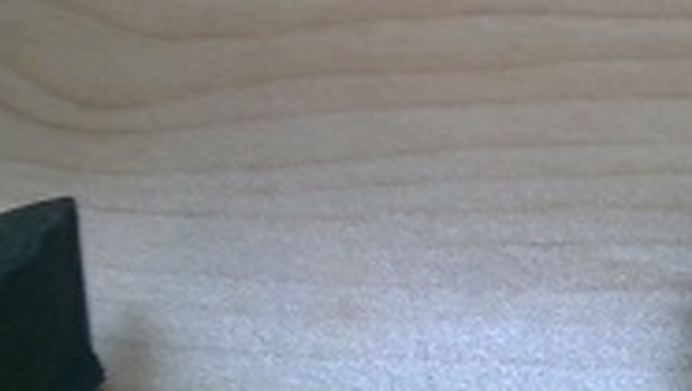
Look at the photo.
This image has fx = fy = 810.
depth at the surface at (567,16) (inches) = 5
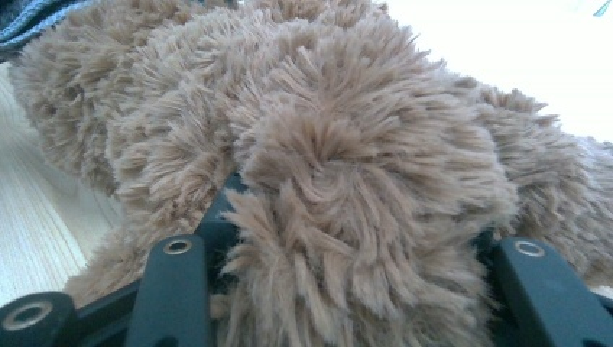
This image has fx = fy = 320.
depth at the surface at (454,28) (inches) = 14
